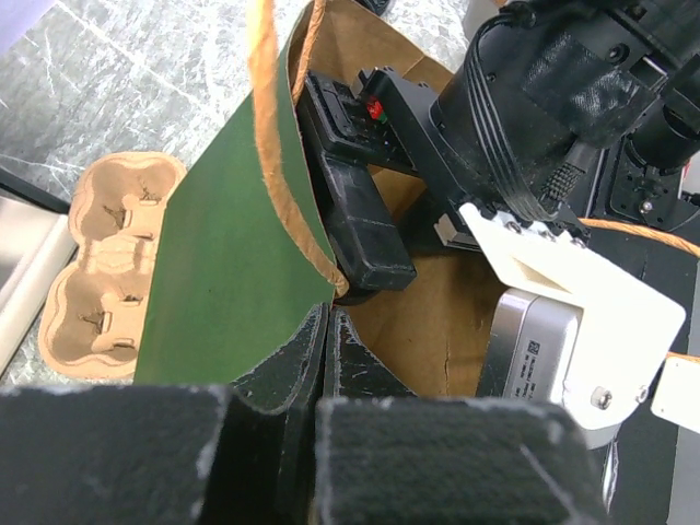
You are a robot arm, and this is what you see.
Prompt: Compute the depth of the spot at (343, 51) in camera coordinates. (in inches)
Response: I'd estimate 9.1 inches.

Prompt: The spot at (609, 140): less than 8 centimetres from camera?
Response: no

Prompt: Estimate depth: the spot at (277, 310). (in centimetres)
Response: Estimated at 17.2 centimetres.

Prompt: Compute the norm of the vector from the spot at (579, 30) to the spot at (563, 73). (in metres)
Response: Straight line: 0.012 metres.

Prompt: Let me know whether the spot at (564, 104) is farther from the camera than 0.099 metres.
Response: yes

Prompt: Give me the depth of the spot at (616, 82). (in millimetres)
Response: About 124 millimetres.

